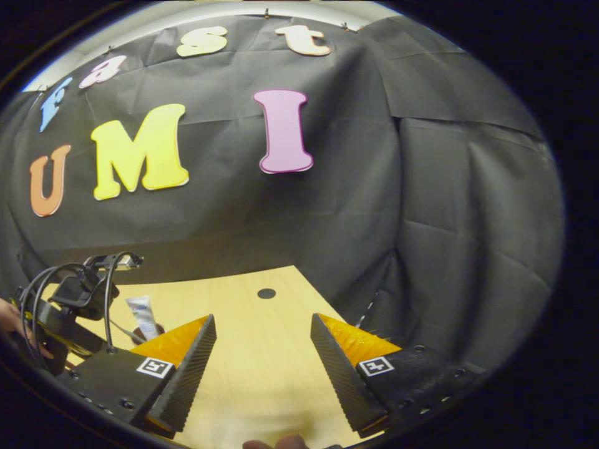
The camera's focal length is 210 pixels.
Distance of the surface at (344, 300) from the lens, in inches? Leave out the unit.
31.1
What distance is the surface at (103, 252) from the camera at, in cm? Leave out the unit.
40.0
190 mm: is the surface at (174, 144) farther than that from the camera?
yes
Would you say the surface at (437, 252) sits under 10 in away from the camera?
no
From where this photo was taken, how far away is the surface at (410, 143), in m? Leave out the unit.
0.585
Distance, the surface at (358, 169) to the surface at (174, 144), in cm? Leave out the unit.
58.7
